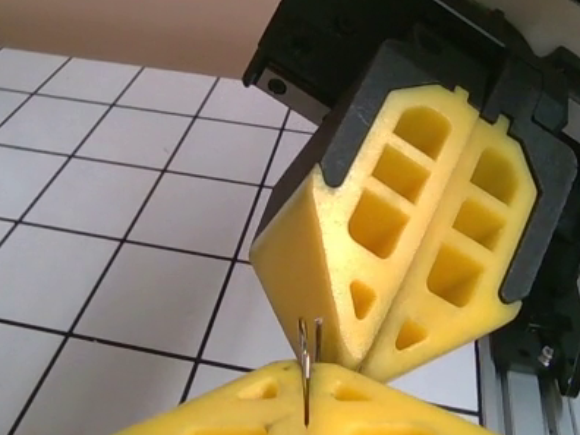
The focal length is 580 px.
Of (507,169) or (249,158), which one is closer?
(507,169)

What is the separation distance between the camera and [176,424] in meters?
0.073

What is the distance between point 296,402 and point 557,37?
0.381 ft

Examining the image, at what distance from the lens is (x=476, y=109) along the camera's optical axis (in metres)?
0.126

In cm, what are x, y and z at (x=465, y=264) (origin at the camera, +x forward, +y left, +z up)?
(11.7, -3.5, -0.9)

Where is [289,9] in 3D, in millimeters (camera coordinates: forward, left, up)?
(147, 0, 54)

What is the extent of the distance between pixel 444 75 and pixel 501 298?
49mm

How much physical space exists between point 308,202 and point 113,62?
695 millimetres

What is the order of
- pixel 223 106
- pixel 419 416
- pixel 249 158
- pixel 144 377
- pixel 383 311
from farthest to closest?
pixel 223 106
pixel 249 158
pixel 144 377
pixel 383 311
pixel 419 416

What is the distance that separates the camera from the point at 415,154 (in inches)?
4.62

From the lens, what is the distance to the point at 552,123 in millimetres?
130

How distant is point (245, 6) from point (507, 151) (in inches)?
25.74

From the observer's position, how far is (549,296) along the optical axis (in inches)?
17.97

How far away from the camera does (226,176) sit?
576 mm

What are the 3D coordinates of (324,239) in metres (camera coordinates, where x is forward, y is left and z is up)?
(0.108, -0.006, -0.004)

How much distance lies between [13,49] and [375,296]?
0.784 m

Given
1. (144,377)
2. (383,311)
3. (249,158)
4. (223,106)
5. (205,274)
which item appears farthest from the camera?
(223,106)

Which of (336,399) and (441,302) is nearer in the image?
(336,399)

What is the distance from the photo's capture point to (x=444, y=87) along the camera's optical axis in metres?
0.125

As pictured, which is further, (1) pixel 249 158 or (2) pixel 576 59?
(1) pixel 249 158

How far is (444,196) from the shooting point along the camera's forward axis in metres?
0.118

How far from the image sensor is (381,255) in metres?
0.113

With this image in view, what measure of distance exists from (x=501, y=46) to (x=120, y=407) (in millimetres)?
351
